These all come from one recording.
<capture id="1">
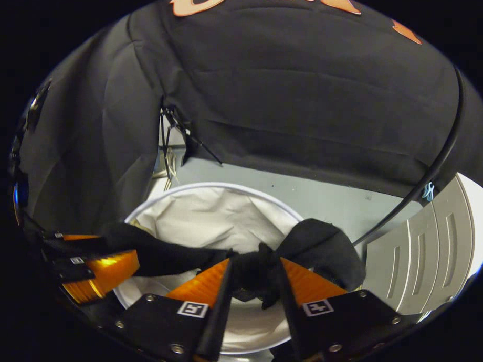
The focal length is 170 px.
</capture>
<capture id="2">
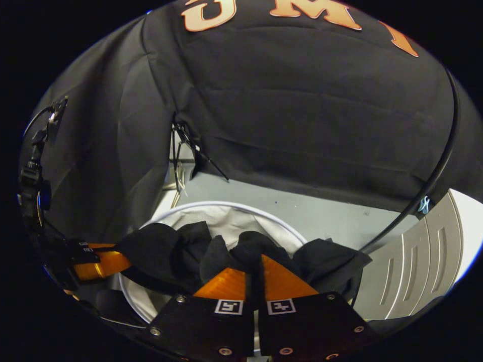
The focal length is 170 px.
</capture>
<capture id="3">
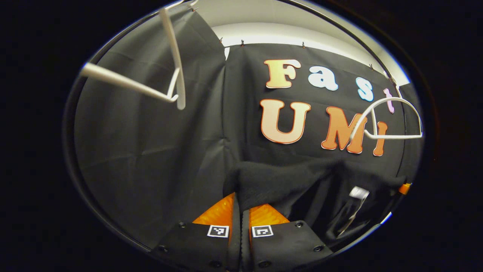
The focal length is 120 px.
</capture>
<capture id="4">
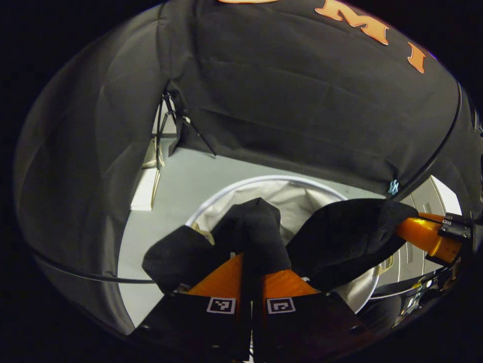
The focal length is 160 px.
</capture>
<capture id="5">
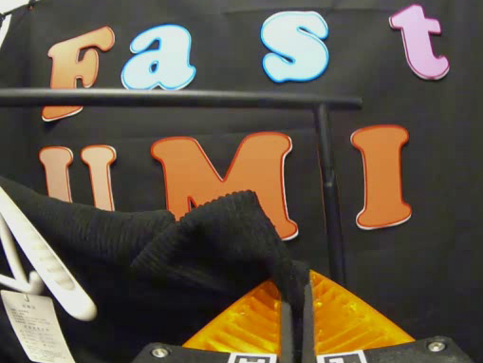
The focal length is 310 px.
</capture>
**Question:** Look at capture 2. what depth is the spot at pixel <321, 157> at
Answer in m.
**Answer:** roughly 0.786 meters

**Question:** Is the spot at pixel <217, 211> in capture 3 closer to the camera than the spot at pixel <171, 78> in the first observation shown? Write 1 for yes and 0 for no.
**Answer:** 1

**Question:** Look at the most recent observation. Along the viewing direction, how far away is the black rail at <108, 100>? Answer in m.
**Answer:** roughly 0.269 meters

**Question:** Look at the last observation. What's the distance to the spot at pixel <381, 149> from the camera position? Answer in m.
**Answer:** roughly 0.744 meters

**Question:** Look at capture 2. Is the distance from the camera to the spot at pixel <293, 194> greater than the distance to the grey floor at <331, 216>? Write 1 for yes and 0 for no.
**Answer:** 1

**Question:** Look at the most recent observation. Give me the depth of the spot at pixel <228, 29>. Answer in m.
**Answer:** roughly 0.869 meters

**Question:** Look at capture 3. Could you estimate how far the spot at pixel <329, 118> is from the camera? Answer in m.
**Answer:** roughly 0.613 meters

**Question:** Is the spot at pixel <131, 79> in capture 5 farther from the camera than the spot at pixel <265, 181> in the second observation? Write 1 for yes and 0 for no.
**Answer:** 0

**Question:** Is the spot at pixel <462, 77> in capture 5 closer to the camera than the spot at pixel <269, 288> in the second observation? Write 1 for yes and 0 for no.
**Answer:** 0

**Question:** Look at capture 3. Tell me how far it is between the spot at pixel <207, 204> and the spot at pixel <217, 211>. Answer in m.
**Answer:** roughly 0.798 meters

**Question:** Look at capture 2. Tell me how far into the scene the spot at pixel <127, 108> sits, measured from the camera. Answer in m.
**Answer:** roughly 0.635 meters

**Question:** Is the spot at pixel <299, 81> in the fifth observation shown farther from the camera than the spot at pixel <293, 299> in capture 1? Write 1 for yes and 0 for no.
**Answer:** 1

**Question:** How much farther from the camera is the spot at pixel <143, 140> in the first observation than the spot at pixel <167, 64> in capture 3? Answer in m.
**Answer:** 0.486 meters

